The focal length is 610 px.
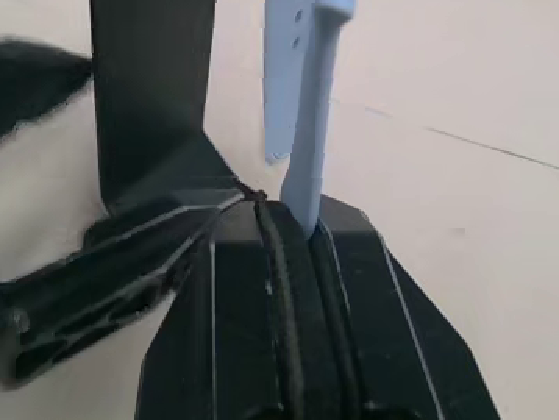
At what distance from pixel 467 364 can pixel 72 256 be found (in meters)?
0.089

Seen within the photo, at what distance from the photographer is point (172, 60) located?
0.573ft

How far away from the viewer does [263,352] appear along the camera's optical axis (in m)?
0.063

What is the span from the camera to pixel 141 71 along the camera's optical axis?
0.539ft

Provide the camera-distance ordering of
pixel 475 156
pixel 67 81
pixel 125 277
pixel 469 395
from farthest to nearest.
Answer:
pixel 475 156, pixel 67 81, pixel 125 277, pixel 469 395

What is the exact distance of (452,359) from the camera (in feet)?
0.219

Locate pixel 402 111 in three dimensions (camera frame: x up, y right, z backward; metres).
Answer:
(0.044, 0.054, -0.280)

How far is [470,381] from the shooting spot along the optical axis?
0.066 meters

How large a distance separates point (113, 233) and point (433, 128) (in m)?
0.179

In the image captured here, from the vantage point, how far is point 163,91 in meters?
0.183

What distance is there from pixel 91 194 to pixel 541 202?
180 mm

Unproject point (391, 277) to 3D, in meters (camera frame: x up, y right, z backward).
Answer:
(-0.007, 0.013, -0.073)

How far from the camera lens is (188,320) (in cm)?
6.7

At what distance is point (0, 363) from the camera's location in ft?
0.393

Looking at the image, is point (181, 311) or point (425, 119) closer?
point (181, 311)

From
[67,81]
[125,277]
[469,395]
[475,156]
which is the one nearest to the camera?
[469,395]

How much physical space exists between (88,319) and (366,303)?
0.261 feet

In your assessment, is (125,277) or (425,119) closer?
(125,277)

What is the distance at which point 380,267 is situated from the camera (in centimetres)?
7.3

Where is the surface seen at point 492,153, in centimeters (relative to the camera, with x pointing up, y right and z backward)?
(2.5, 9.1, -27.3)

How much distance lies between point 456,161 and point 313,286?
0.692 feet

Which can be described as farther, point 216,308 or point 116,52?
point 116,52

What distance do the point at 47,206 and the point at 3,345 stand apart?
0.114 m
